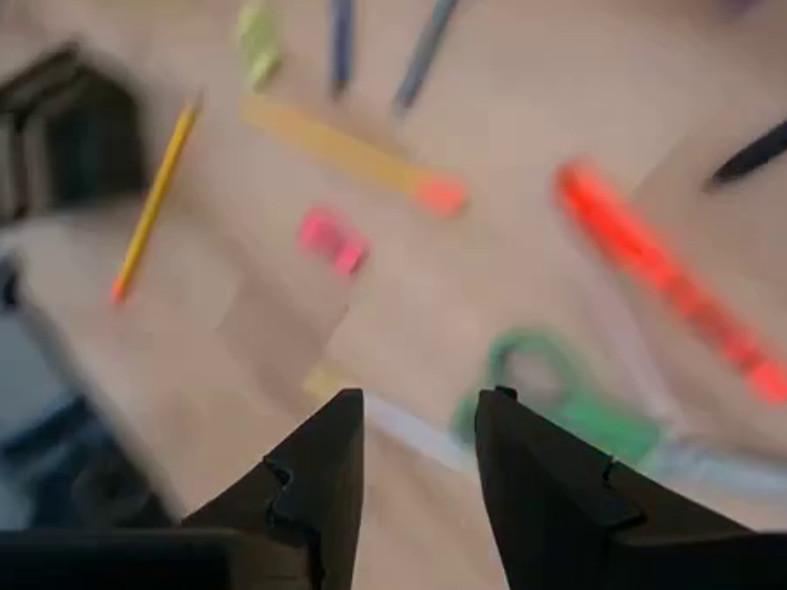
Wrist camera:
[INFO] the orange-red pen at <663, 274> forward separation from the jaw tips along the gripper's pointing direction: 14.7 cm
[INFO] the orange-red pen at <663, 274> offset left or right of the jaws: Right by 11.9 cm
